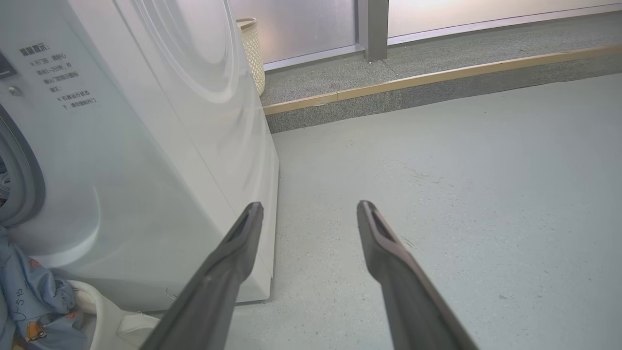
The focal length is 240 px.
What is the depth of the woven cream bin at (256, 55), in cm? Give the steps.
Actual span ≈ 21.3 cm
Opposite edges: (245, 18), (264, 82)
Apparent span = √((264 − 245)² + (82 − 18)²) = 67 px
Distance = focal length × actual span / apparent span = 240 × 21.3 / 67 = 76.3 cm
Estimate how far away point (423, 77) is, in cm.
79.2
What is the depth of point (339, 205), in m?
0.586
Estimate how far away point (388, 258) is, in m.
0.078
